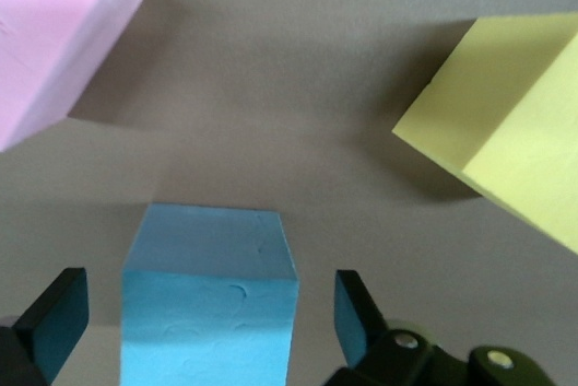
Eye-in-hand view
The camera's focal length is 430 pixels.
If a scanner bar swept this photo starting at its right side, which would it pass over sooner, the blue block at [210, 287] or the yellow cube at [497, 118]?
the yellow cube
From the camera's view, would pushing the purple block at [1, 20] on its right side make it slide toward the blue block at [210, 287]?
no
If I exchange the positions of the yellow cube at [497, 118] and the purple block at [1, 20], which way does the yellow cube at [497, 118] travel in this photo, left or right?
left
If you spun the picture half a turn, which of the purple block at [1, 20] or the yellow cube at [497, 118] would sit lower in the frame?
the purple block
